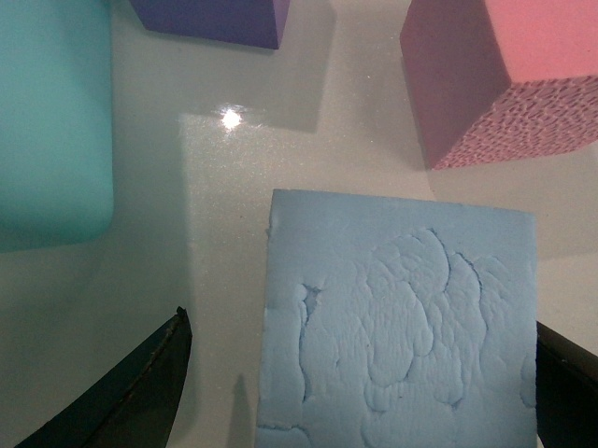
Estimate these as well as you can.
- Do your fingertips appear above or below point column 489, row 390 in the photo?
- Above
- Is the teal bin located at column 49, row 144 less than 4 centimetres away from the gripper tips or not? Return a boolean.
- False
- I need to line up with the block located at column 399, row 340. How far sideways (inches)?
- 0.5 inches right
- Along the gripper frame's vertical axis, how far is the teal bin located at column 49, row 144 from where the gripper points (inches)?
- 1.5 inches up
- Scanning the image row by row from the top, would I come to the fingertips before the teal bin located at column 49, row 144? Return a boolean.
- False
